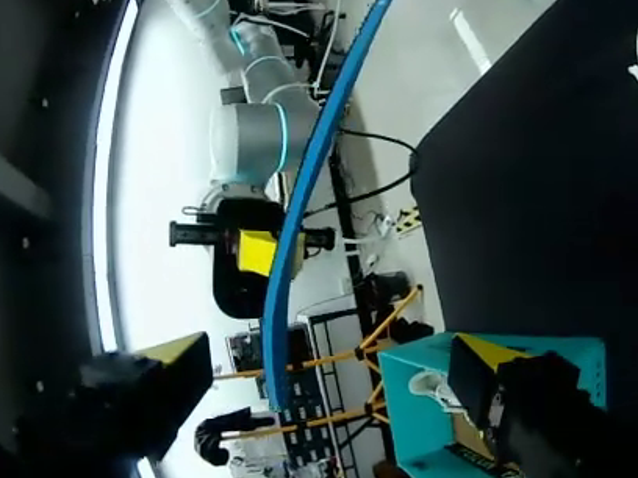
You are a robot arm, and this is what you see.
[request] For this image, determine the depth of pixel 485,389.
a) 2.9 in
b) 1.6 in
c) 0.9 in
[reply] a
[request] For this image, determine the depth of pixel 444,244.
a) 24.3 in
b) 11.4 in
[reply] a
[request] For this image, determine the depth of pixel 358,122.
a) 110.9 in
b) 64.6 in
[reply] a
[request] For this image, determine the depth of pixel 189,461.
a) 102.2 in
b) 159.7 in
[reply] a
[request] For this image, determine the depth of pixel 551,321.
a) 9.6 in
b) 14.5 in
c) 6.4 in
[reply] b
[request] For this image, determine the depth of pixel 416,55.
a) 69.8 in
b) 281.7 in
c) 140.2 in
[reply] a
